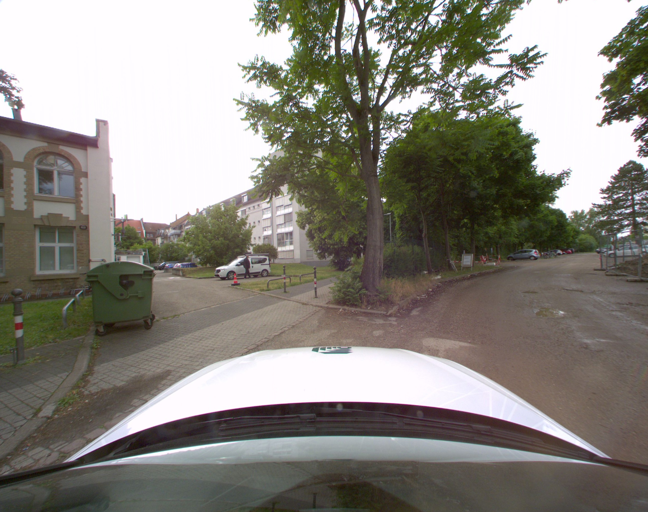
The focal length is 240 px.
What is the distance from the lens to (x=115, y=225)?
49.2 feet

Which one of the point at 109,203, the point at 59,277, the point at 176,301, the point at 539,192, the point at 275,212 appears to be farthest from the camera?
the point at 275,212

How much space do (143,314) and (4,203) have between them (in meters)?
12.1

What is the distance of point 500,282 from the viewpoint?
34.5ft

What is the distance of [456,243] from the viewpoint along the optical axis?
26305mm

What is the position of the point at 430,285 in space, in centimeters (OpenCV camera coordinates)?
(405, 123, 968)

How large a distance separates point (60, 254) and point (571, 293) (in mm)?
21092

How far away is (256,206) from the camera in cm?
4677

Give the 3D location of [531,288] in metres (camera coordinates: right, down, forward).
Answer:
(7.39, 1.22, 8.84)

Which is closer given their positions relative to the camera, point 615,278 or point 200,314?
point 200,314

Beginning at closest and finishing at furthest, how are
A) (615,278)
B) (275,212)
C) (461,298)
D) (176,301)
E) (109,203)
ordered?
(461,298) < (176,301) < (615,278) < (109,203) < (275,212)

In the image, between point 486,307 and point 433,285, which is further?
point 433,285

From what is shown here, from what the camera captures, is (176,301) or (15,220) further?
(15,220)

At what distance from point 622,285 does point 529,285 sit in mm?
2649

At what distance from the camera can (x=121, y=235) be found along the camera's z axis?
50.2ft

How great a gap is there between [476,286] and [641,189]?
62.0 meters

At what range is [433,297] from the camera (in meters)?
7.78

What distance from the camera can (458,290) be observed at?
28.9 feet

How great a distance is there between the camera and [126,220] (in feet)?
45.0

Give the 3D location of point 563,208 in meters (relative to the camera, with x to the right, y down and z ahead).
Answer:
(57.52, -11.10, 59.44)

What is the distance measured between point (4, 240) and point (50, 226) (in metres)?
1.74

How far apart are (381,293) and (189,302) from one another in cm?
641

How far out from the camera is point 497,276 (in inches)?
513
